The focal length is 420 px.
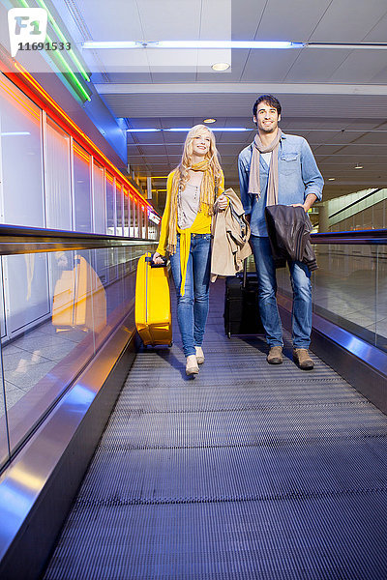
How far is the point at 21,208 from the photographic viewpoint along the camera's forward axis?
211 inches

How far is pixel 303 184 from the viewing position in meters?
3.02

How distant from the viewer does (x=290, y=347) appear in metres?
3.54

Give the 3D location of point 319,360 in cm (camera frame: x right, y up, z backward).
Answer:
(95, -53, -319)

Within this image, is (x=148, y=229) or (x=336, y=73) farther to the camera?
(x=148, y=229)

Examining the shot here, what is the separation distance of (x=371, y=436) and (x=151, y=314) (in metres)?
1.69

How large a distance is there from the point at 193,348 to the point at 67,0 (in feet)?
15.1

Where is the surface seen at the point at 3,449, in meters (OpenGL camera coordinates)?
(-0.55, -0.46, -1.23)

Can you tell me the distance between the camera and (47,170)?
6.37 metres

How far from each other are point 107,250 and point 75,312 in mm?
970

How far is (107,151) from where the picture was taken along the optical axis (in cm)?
877

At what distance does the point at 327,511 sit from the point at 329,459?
13.8 inches

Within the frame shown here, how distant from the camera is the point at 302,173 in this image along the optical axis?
9.80 ft

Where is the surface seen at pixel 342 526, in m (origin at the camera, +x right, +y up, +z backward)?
(0.48, -0.76, -1.36)

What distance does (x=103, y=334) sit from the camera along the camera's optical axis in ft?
9.00

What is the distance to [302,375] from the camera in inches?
112

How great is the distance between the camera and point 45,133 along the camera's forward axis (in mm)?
6062

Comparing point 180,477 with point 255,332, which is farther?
point 255,332

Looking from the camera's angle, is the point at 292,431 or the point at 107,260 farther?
the point at 107,260

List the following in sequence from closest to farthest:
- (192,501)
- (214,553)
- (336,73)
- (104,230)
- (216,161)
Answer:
(214,553) < (192,501) < (216,161) < (336,73) < (104,230)

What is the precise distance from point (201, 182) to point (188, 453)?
1710 millimetres

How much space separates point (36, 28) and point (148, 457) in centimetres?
487

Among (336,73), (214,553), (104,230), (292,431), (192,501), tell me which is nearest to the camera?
(214,553)
